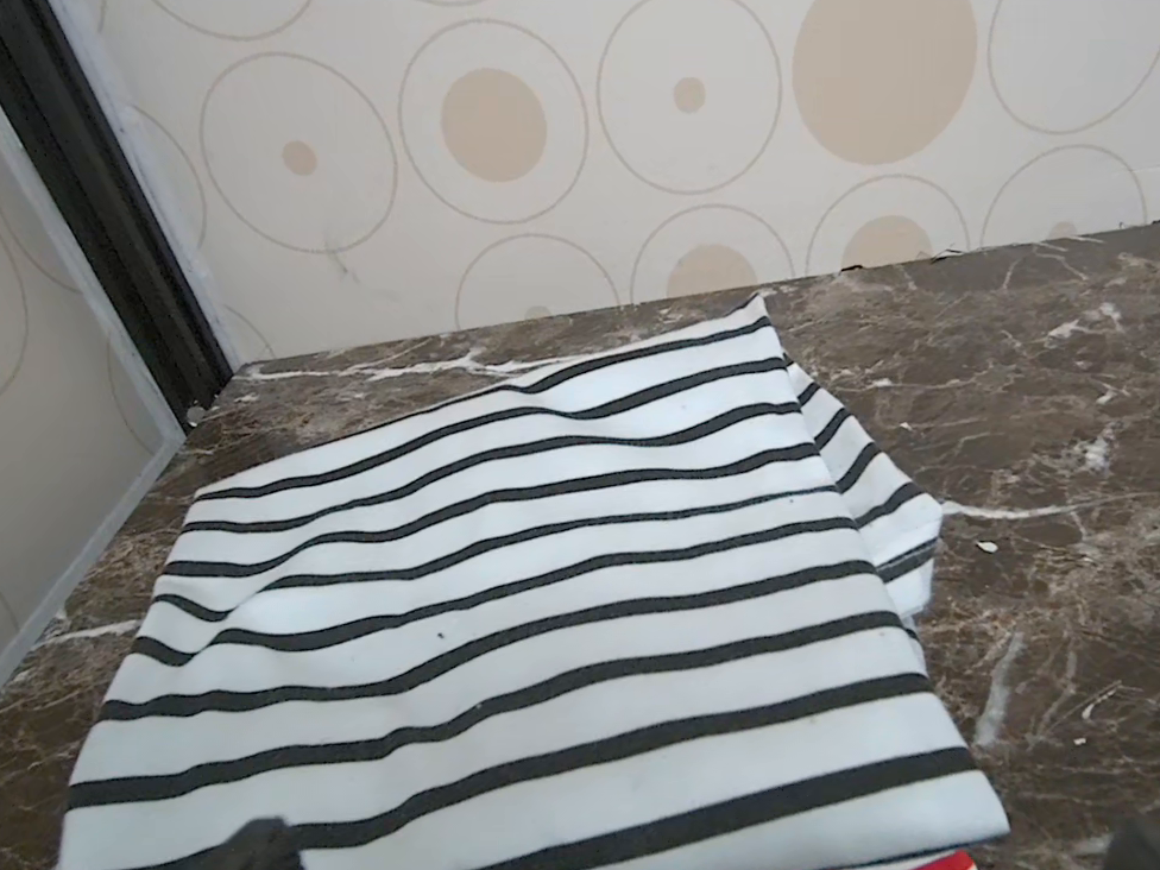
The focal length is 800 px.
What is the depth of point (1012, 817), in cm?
20.7
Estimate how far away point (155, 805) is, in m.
0.18
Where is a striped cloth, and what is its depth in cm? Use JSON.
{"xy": [521, 640], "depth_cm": 22.4}
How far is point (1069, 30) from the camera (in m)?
0.45
